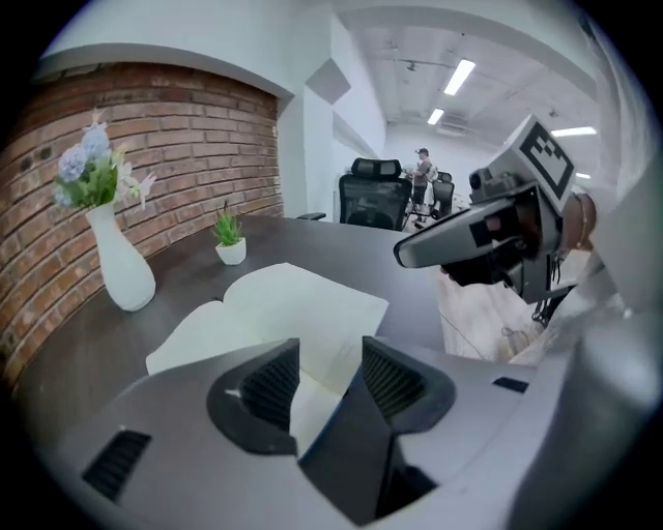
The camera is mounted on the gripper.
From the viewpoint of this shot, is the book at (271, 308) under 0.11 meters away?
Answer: No.
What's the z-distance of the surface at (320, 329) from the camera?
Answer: 0.177 meters.
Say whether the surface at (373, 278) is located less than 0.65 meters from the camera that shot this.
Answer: Yes.
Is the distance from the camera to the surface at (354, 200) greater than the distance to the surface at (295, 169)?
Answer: Yes.
